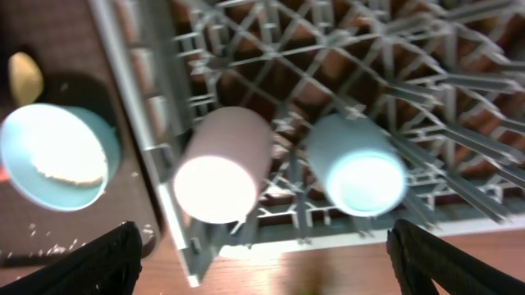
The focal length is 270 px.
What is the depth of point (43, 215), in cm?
36.1
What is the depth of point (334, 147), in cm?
20.5
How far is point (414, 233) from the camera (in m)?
0.083
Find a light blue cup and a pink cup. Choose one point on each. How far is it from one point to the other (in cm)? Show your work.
Light blue cup: pixel (361, 176), depth ≈ 18.6 cm
Pink cup: pixel (220, 164), depth ≈ 17.5 cm
Offset across the image ≈ 9.8 cm
Depth offset = 18.6 − 17.5 = 1.1 cm
Straight-line distance = √(offset across the image² + depth offset²) = √(9.8² + 1.1²) = 9.9 cm
